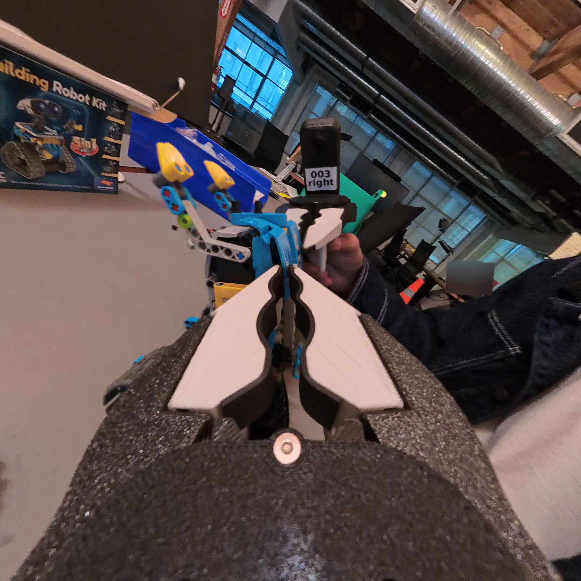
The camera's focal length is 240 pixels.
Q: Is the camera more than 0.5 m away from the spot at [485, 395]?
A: no
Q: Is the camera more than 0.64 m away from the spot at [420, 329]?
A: no
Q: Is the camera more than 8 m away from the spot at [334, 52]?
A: no
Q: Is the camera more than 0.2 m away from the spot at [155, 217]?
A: yes
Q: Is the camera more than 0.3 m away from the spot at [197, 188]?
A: yes
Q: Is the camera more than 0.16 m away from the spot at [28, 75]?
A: yes
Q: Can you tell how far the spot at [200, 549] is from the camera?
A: 0.039 m
